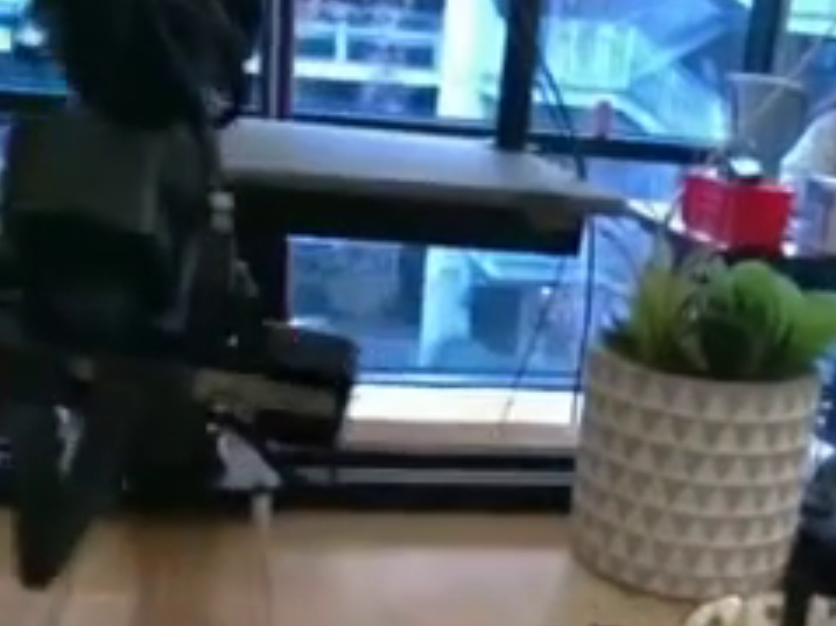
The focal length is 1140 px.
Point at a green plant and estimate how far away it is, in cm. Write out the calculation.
Pixel: (725, 323)
Opposite edges: (724, 378), (739, 264)
Span in the image = sqrt((739 - 724)**2 + (378 - 264)**2) = 115 px
Actual span ~ 6.4 cm
Depth = focal length * actual span / span in the image = 1140 * 6.4 / 115 = 63.4 cm
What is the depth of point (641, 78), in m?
3.472
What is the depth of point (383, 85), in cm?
330.7
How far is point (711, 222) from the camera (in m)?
2.324
